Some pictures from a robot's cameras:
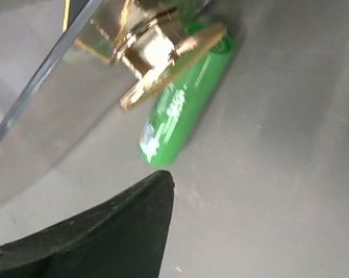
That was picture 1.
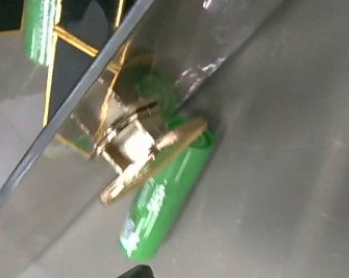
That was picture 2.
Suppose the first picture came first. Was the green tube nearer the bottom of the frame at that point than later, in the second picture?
no

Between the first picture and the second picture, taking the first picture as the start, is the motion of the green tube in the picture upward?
no

